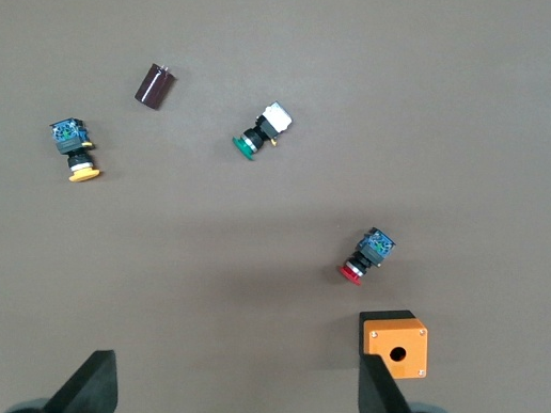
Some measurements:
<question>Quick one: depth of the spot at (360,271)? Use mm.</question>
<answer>Approx. 564 mm</answer>
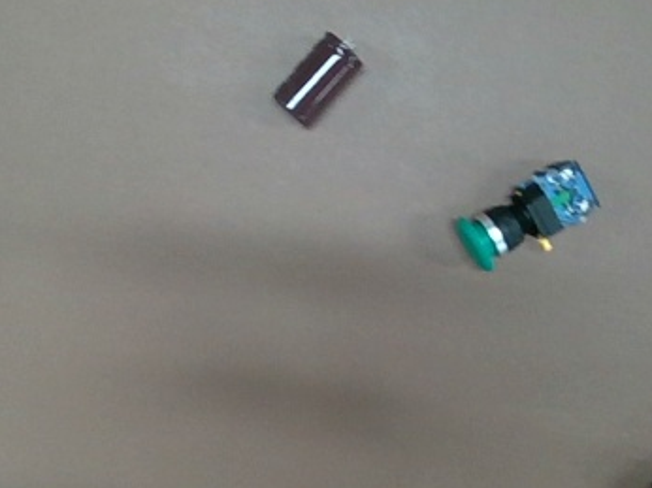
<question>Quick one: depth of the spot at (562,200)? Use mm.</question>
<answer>Approx. 448 mm</answer>
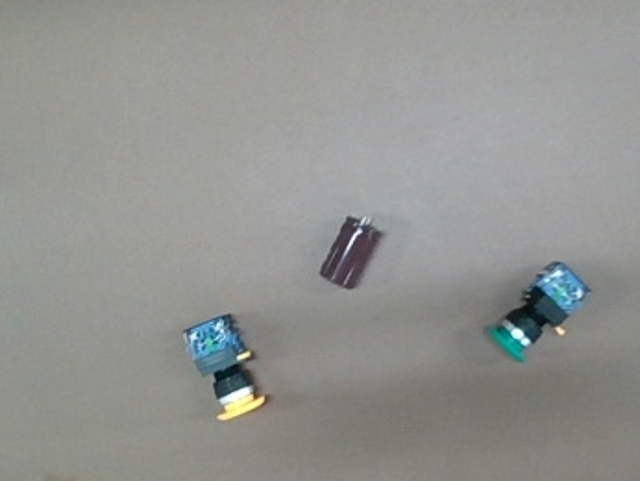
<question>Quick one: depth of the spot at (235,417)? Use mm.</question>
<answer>Approx. 594 mm</answer>
